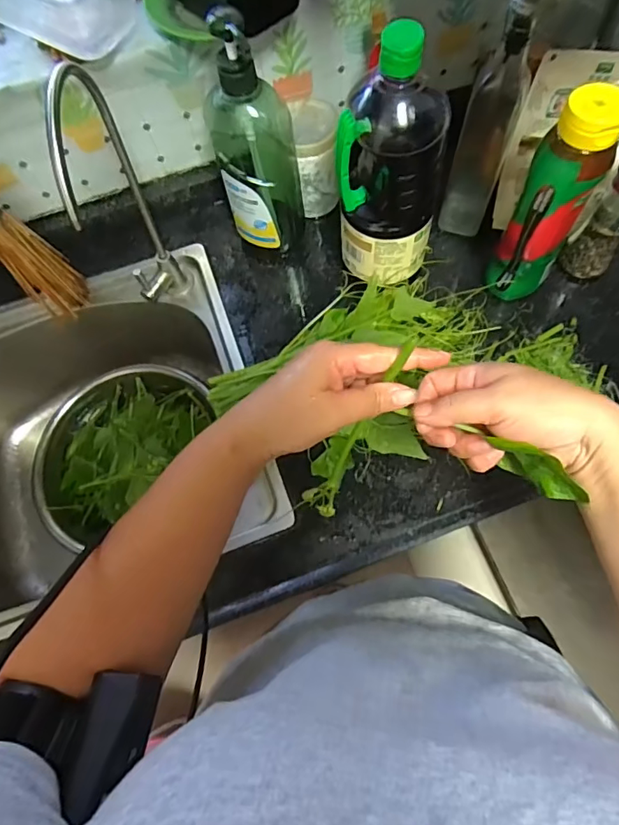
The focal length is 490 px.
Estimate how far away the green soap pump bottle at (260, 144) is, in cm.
55.1
